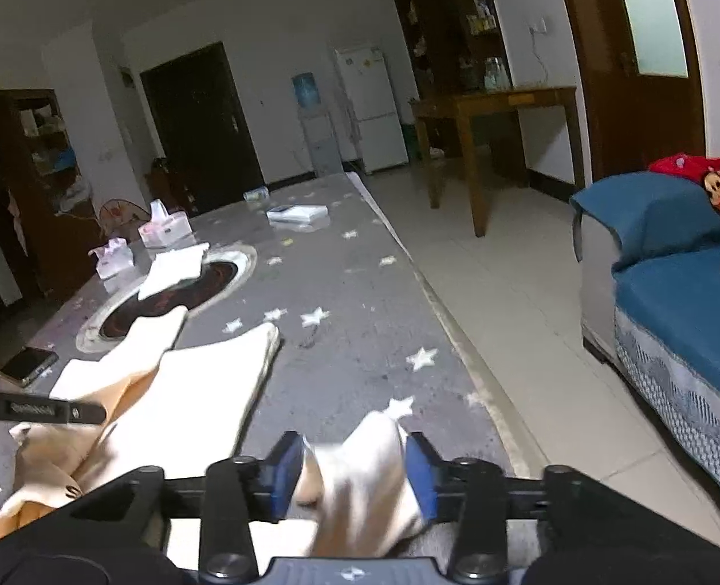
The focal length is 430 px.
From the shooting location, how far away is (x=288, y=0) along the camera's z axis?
399.8cm

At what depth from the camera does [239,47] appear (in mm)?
4162

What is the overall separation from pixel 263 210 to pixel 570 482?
2.990ft

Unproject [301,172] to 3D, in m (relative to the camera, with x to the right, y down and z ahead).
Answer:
(-0.683, -1.416, 4.842)

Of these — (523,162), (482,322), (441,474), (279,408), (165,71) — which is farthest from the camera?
(165,71)

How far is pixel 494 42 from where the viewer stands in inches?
107.07

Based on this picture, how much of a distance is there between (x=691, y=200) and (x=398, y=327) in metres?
1.029

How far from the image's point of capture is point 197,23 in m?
3.937

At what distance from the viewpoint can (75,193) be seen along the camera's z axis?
3.460m

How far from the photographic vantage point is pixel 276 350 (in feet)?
1.184

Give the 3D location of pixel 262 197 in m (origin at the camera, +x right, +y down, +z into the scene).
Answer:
(-0.251, -0.249, 1.071)

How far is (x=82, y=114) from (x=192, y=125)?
53.44 inches

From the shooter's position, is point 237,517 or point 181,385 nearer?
point 237,517

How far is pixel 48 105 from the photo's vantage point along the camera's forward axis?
3.135m

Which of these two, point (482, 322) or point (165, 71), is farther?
point (165, 71)

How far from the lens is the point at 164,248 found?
88.7 cm

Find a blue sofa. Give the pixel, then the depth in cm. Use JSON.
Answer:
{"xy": [713, 309], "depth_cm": 69.8}

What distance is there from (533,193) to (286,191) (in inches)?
89.72
